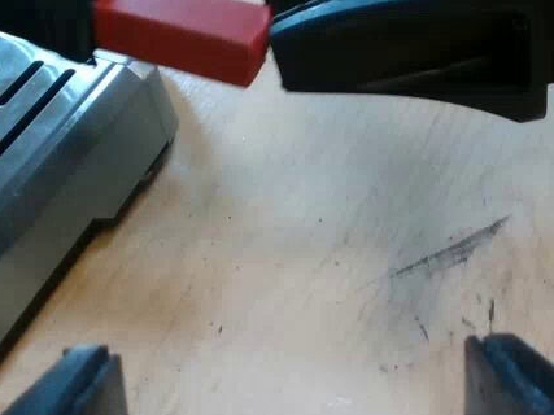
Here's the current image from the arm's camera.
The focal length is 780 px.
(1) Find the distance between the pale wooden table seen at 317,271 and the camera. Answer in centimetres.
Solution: 34.9
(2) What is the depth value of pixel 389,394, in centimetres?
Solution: 30.7
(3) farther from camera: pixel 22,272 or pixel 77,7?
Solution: pixel 22,272
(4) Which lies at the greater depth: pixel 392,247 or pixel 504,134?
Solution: pixel 504,134
